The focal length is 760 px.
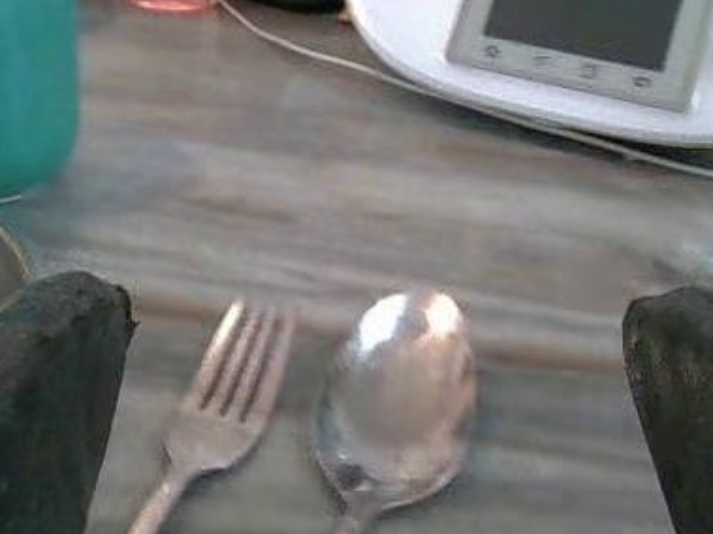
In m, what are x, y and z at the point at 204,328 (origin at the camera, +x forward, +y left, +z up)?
(0.232, 0.047, -0.019)

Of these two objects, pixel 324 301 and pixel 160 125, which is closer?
pixel 324 301

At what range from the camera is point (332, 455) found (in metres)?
0.192

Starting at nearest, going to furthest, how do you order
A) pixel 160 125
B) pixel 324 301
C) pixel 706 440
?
pixel 706 440 → pixel 324 301 → pixel 160 125

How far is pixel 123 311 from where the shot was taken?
10.1 centimetres

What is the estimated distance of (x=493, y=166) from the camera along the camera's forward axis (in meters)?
0.371

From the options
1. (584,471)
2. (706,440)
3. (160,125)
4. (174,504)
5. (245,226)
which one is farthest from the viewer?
(160,125)

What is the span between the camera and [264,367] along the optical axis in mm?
219

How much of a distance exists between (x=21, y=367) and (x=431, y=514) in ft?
0.437

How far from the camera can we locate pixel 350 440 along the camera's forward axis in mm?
196

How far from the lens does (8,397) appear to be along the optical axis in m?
0.067

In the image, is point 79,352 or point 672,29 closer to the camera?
point 79,352

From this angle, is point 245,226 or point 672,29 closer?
point 245,226

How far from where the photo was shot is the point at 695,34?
0.380m

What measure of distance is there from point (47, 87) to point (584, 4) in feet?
0.880

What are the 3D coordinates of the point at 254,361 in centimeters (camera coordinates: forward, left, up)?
(22.0, 3.0, -2.7)

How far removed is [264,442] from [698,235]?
0.746 feet

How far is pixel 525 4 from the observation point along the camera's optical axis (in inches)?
15.60

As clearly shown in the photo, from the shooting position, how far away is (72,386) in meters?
0.080

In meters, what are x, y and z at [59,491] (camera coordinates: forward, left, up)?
(0.075, 0.030, -0.023)

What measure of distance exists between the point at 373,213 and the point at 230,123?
106 mm

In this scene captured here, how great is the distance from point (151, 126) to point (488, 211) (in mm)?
162

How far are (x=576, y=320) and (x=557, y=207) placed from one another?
90 millimetres
